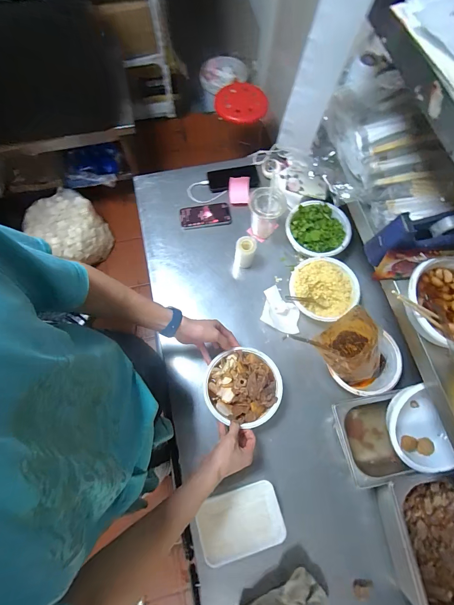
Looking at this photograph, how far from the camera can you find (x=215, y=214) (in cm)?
90.7

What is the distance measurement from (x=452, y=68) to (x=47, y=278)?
577mm

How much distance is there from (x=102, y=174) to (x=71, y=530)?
1.685 meters

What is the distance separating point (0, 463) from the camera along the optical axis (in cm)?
22.3

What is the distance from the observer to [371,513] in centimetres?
68.4

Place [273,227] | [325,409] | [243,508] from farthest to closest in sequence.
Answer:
[273,227] > [325,409] > [243,508]

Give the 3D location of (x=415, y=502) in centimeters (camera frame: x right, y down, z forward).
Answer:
(39.2, 41.7, 64.0)

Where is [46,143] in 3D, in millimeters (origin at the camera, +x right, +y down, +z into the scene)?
(-779, -688, 1326)

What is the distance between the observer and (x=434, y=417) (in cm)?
63.3

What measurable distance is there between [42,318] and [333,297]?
668 mm

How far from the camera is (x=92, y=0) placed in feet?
4.737

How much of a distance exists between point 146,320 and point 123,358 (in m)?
0.115

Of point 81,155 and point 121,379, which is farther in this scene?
point 81,155

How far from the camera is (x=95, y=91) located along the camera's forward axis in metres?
1.223

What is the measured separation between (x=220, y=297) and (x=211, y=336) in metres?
0.199

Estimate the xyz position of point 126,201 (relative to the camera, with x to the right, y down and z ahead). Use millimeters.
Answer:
(-567, -569, 1726)

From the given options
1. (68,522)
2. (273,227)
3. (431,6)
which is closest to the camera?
(68,522)

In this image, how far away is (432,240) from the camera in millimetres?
536

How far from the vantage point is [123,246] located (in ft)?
5.814

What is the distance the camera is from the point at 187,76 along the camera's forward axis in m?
2.030

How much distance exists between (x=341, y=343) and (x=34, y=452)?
64.5cm

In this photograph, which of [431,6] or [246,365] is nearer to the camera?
[431,6]

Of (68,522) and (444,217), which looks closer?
(68,522)
